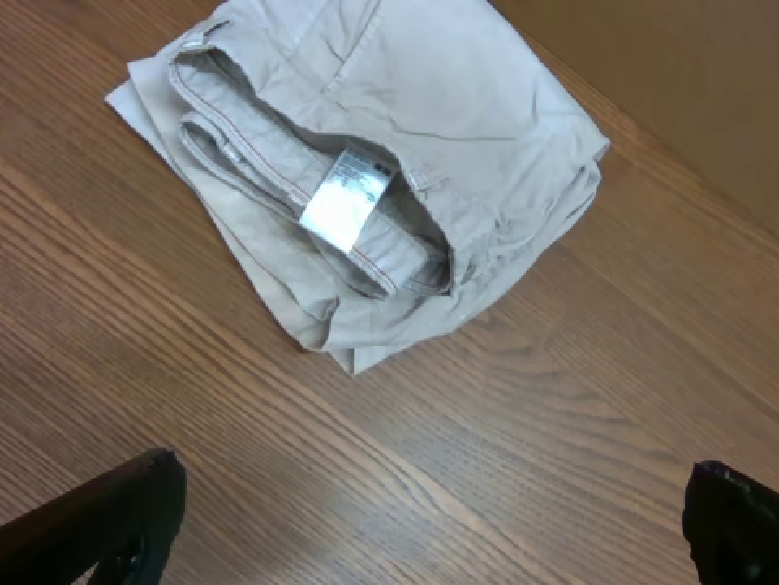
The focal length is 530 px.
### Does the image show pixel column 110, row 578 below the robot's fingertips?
Yes.

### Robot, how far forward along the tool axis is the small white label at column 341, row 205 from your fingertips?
25.3 cm.

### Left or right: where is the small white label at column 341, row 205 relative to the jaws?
Left.

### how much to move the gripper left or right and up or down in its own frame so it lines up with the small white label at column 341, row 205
Left by 6.1 cm; down by 2.4 cm.

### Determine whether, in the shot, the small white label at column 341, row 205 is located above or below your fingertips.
Above.

